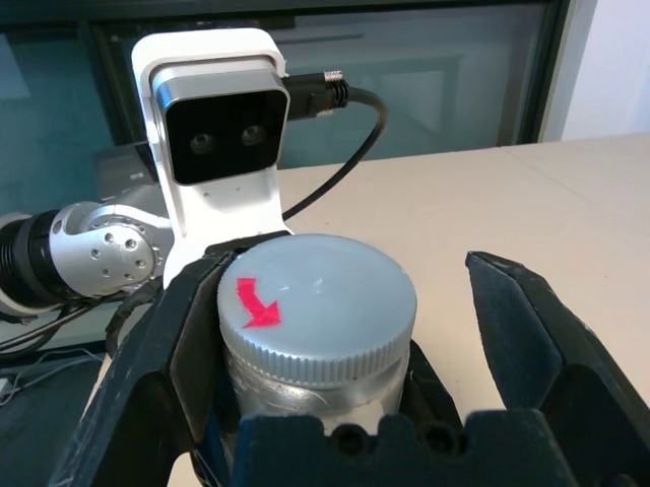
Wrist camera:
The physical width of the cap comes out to 5cm.
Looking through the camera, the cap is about 10cm away.
